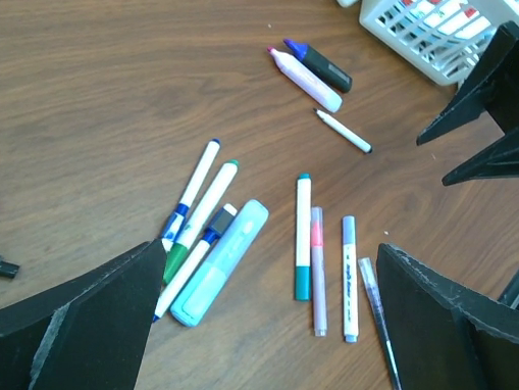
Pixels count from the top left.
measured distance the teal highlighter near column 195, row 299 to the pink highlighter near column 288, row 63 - 0.265 metres
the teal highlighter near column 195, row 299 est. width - 0.023 metres
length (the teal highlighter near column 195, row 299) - 0.117 metres
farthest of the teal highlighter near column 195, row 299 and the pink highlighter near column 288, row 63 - The pink highlighter
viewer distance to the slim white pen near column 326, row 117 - 0.446 metres
